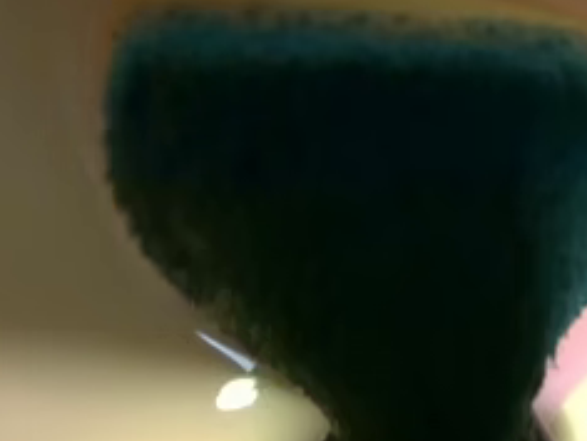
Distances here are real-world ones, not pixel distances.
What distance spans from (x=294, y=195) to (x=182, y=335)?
31 millimetres

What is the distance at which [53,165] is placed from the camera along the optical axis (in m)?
0.082

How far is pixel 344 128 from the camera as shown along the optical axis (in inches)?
2.76

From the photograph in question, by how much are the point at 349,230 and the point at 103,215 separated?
28 millimetres

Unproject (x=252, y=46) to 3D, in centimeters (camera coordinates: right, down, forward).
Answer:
(-0.3, -1.5, 7.1)

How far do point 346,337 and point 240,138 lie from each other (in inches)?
0.80

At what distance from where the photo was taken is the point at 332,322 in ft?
0.245

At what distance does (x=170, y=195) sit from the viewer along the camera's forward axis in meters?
0.078

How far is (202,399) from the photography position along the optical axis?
3.99 inches

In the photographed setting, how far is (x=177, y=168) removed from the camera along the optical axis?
0.249 feet

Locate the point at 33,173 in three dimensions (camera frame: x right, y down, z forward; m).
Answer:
(-0.024, -0.005, 0.082)

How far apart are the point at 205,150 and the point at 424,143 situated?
0.065 feet

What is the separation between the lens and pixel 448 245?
71 mm

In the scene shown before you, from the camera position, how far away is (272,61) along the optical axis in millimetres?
70

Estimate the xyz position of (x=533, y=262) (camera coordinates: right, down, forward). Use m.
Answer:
(0.022, 0.004, 0.072)

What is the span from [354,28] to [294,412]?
0.052 metres

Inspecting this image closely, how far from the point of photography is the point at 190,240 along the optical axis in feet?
0.262
